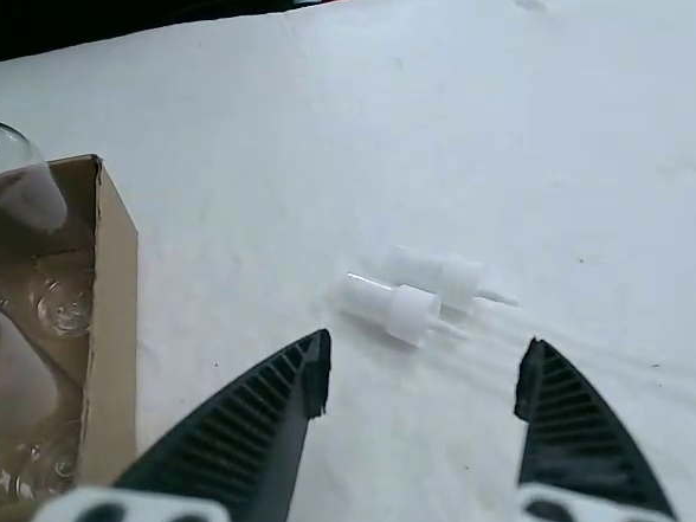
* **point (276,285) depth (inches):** 9.8
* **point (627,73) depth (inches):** 13.0
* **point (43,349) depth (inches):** 9.1
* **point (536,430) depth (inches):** 3.9
